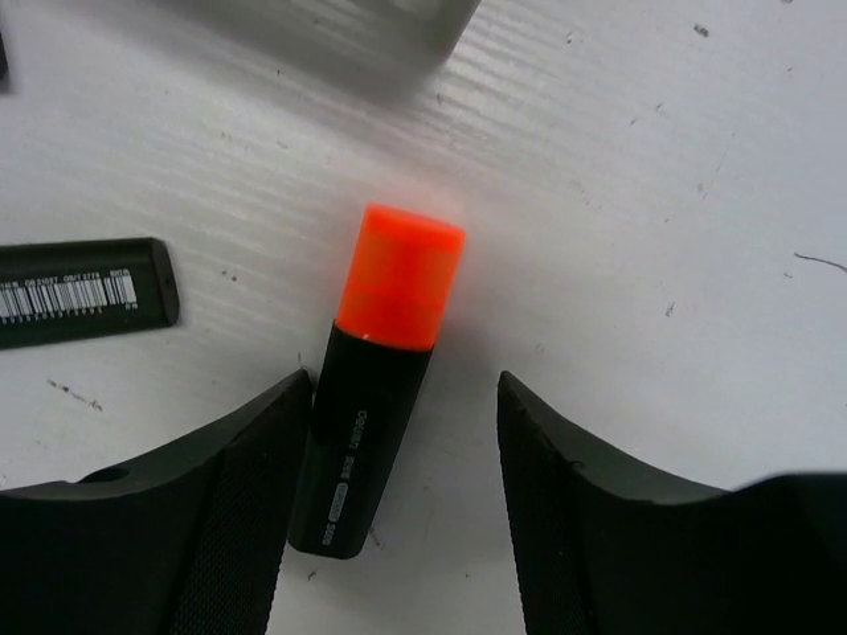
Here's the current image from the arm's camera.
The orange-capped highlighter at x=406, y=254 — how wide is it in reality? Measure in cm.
2.6
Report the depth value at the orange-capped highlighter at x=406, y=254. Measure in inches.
5.0
